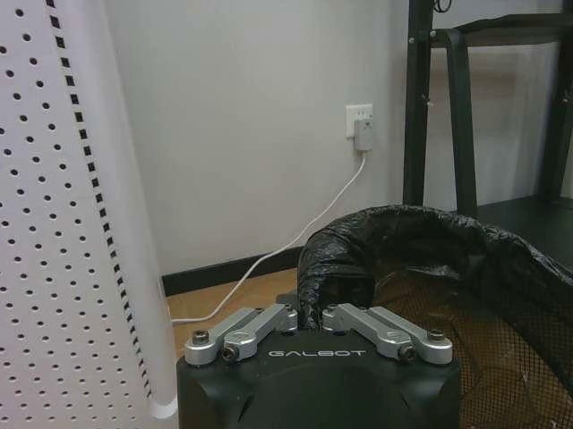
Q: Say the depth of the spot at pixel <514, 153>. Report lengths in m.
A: 1.203 metres, roughly.
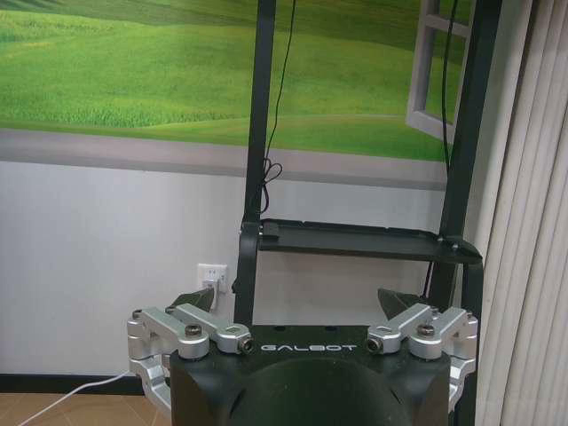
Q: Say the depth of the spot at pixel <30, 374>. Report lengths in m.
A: 1.033 metres, roughly.
